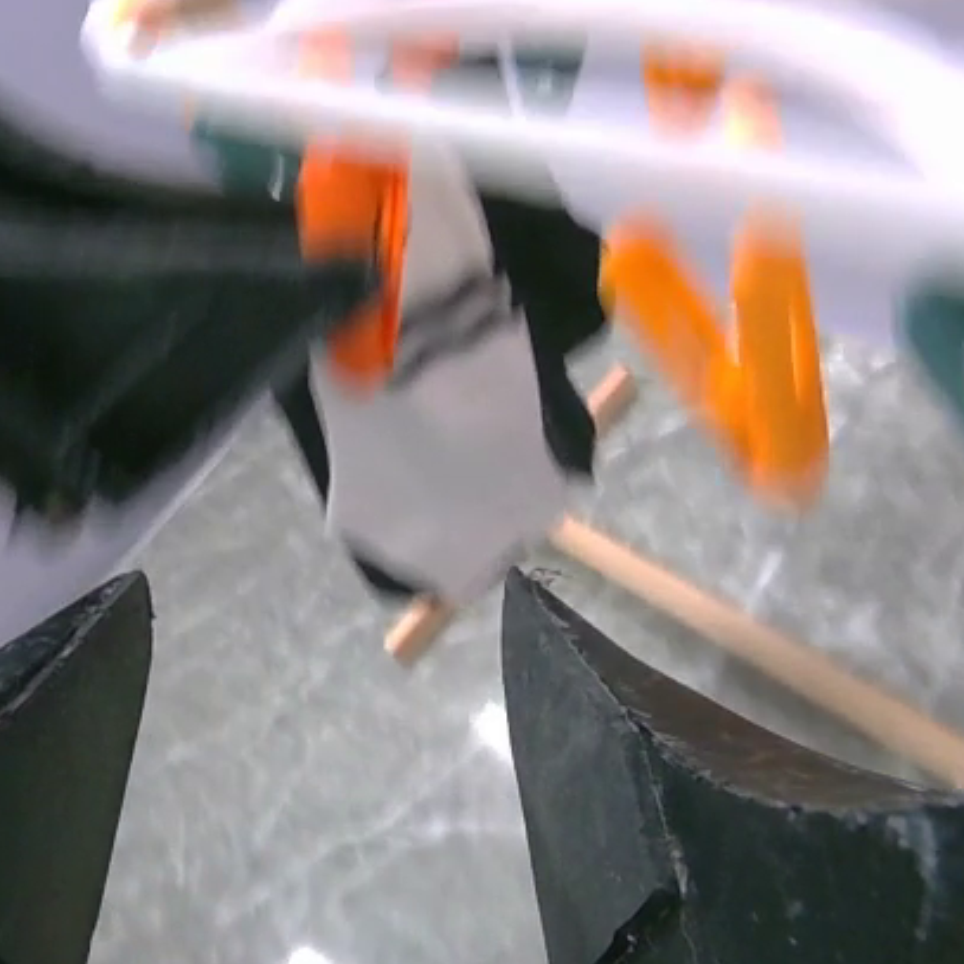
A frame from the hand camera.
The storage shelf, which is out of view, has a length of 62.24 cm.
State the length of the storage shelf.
The storage shelf is 62.24 cm long.
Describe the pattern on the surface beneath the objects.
It is mottled grey with pale, marble-like streaks.
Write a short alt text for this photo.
A blurry view past two dark gripper jaws shows bright orange objects, a grey and black item and a tan rod above a grey surface.
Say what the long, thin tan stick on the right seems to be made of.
Wood
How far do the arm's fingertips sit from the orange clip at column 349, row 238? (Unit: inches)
3.3
